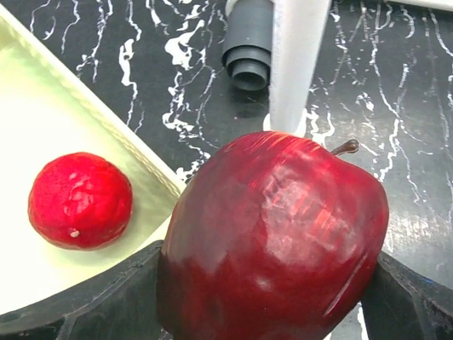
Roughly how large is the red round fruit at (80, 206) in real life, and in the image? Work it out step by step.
Actual size ≈ 7.0 cm
Edge pixels: (80, 152), (80, 249)
Size in the image = 249 - 152 = 97 px
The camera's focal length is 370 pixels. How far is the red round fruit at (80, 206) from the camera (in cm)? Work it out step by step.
Depth = focal length × actual size / size in the image = 370 × 7.0 / 97 = 26.7 cm
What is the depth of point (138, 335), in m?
0.109
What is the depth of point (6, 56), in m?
0.348
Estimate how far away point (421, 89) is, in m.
0.356
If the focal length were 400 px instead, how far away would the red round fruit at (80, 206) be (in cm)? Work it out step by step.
Depth = focal length × actual size / size in the image = 400 × 7.0 / 97 = 28.9 cm
